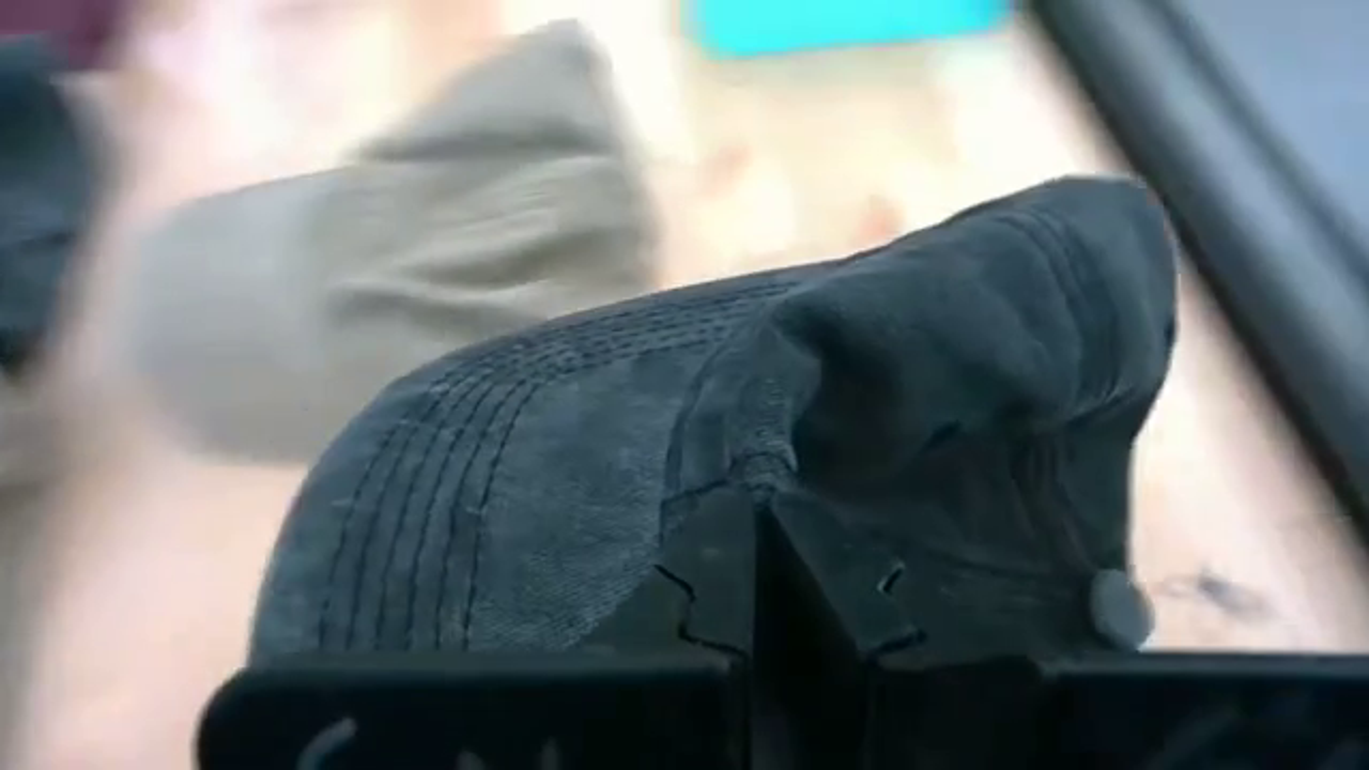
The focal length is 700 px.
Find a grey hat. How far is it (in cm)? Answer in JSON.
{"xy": [326, 276], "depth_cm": 25.4}
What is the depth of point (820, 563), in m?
0.078
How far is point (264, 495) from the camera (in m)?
0.265
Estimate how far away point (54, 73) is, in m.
0.331
